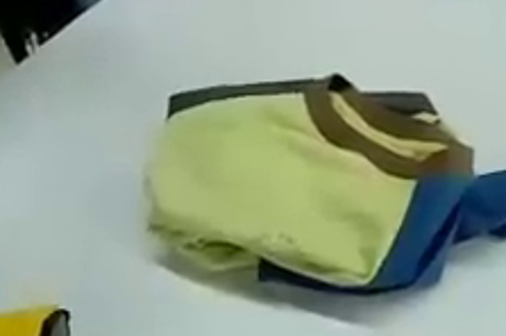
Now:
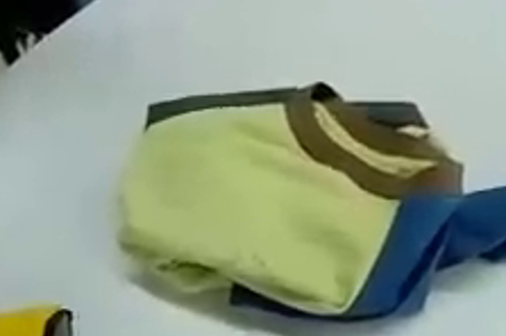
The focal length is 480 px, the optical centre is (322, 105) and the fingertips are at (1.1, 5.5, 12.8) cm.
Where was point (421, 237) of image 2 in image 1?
[436, 215]
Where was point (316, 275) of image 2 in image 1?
[342, 250]
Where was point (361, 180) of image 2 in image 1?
[379, 162]
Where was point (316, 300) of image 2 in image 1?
[342, 272]
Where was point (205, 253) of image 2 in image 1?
[233, 231]
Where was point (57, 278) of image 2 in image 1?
[82, 261]
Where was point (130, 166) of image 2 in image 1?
[156, 152]
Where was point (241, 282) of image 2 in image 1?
[269, 259]
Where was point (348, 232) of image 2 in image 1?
[370, 210]
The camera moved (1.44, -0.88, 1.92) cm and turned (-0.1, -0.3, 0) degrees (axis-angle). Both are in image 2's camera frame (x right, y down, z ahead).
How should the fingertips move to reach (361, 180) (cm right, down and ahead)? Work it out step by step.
Same point in image 1: (379, 162)
Lens distortion: small
Without the rotation = (379, 162) rotated by (0.1, 0.3, 0) degrees = (382, 161)
Parallax in x = 382 - 361 = 21 px
Pixels from centre = 382 - 322 = 60 px
Depth = (focal length · move right - pixels from centre · move ahead) / parallax = (480 · 1.44 - 60 · 1.92) / 21 = (691.2 - 115.2) / 21 = 576 / 21 = 27.4 cm
Right of the camera = (x - centre x) · depth / focal length = (361 - 322) · 27.4 / 480 = 2.2 cm
Down from the camera = (y - centre y) · depth / focal length = (180 - 105) · 27.4 / 480 = 4.3 cm
From the fingertips = (right, down, depth) - fingertips = (2.2, 4.3, 27.4) - (1.1, 5.5, 12.8) = (1.1, -1.2, 14.6) cm
Between the fingers? no
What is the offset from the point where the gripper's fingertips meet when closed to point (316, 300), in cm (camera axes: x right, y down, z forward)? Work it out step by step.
Same point in image 1: (342, 272)
Lens distortion: too large to triangulate
Depth by eye ≈ 23.0 cm
Right of the camera ≈ -0.3 cm
Down from the camera ≈ 10.0 cm
From the fingertips = (right, down, depth) - fingertips = (-0.3, 10.0, 23.0) - (1.1, 5.5, 12.8) = (-1.4, 4.5, 10.2) cm
Between the fingers? no
